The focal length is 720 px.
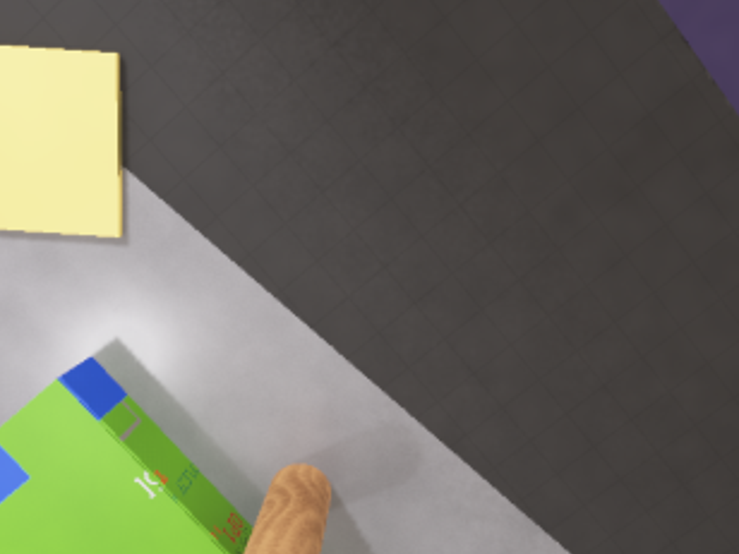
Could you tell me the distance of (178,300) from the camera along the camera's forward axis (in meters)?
0.312

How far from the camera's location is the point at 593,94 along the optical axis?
29.3 cm

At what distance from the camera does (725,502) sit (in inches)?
12.52

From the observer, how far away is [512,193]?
11.82 inches

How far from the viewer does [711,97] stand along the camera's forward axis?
11.48 inches

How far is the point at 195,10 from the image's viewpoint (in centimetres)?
29.4

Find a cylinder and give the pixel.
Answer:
(284, 550)

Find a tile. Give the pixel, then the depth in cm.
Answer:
[29,137], 30.0 cm

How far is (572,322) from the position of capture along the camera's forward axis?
30.8 cm

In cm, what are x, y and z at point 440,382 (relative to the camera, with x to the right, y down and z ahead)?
(3.2, 4.7, 31.4)

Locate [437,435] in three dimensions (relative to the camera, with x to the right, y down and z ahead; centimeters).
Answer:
(3.1, 7.1, 31.8)

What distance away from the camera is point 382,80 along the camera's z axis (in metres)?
0.295
